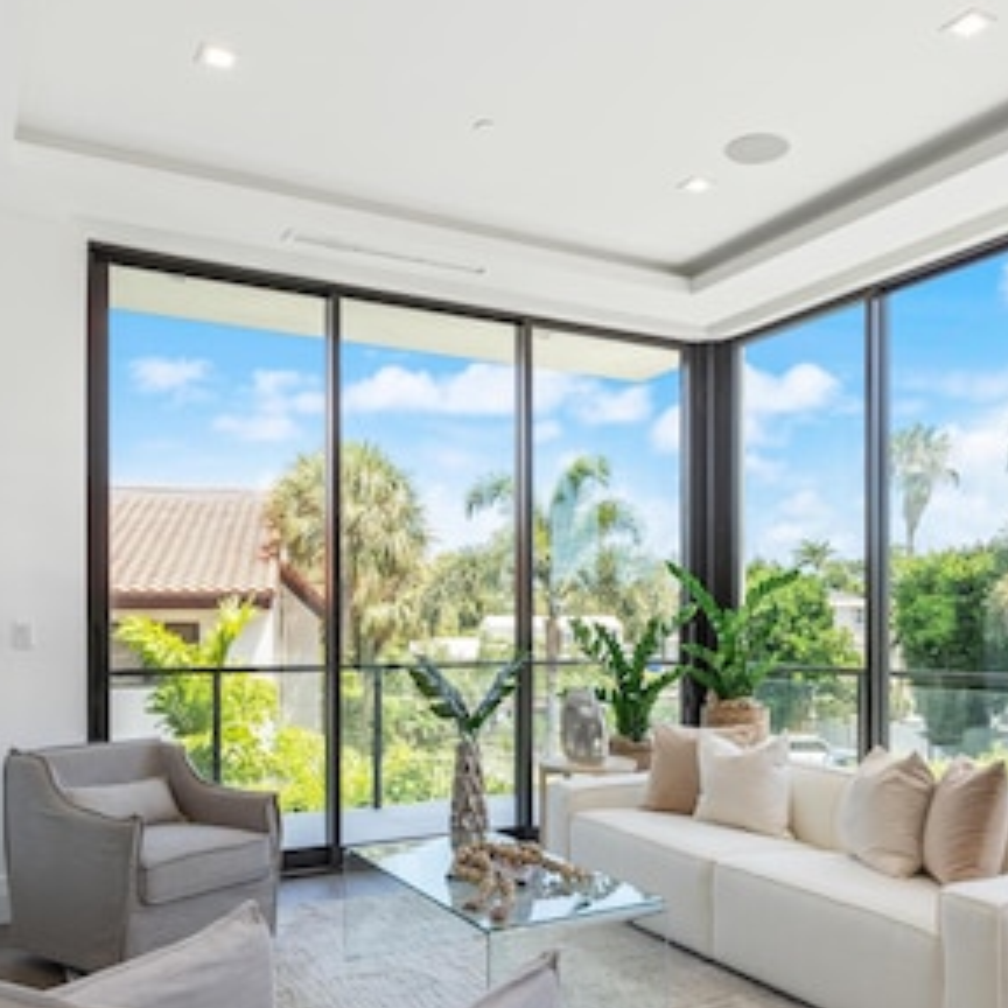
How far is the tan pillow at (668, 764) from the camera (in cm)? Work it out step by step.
Opposite edges: (679, 725), (670, 814)
Physical size ~ 36.8 cm
Apparent size = sqrt((679 - 670)**2 + (814 - 725)**2) = 89 px
Focal length ~ 1080 px
Depth = focal length * physical size / apparent size = 1080 * 36.8 / 89 = 446.6 cm
